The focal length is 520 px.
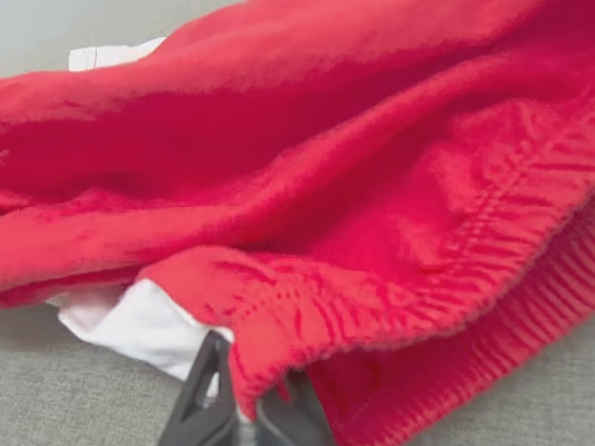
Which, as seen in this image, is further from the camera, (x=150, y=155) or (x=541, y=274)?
(x=150, y=155)

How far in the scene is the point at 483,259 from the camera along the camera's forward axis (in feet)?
0.334

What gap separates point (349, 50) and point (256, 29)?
0.083 feet

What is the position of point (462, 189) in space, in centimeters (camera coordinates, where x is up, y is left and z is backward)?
(0.7, -3.3, -11.2)

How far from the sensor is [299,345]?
85 millimetres

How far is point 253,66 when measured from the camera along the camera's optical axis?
12.9 centimetres

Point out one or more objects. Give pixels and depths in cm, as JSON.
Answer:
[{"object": "elastic waistband", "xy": [474, 227], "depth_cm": 10.6}]

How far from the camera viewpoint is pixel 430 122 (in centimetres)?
12.3

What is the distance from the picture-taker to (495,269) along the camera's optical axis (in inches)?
3.95

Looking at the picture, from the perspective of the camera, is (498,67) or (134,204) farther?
(134,204)

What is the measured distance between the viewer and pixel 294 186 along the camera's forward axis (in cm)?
13.0

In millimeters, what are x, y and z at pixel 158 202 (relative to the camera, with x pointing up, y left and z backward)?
(7, 45, -166)

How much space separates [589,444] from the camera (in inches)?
4.22

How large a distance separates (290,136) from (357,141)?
2.2 centimetres

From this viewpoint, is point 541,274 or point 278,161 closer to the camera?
point 541,274

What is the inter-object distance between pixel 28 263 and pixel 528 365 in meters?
0.134

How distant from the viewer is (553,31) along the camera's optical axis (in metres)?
0.114

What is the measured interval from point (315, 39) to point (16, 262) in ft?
0.347
